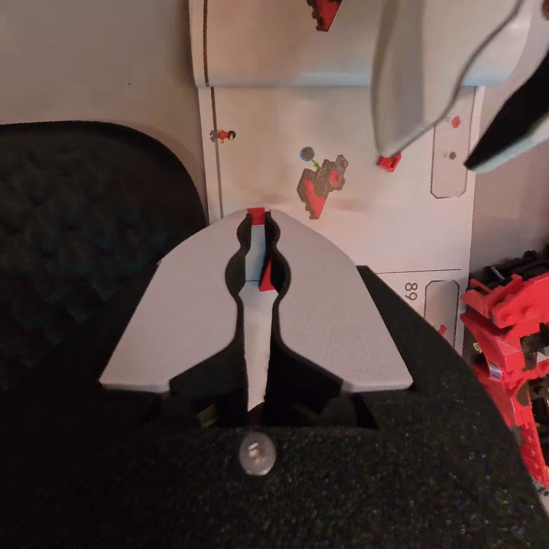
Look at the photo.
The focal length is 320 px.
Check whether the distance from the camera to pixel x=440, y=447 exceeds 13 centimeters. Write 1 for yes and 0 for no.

0

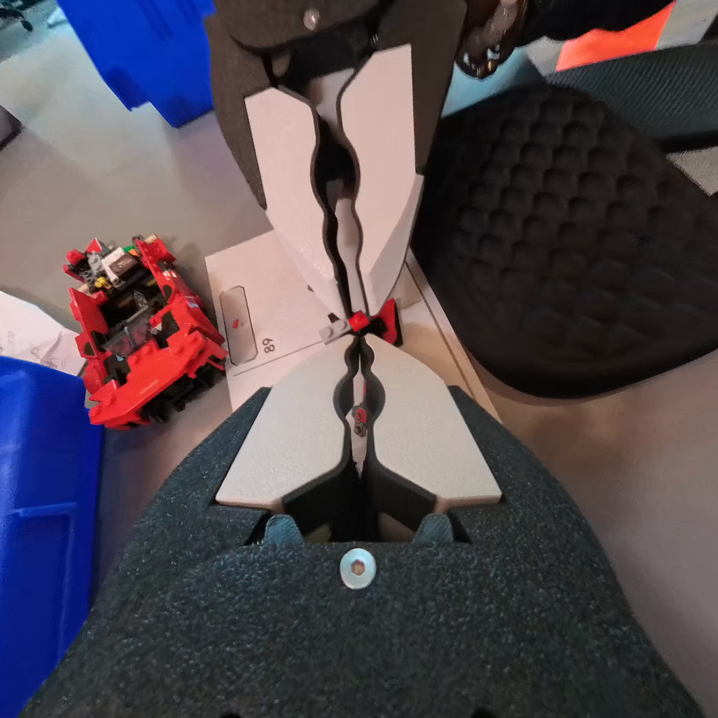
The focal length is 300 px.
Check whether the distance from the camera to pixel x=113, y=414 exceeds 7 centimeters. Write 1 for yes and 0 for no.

1

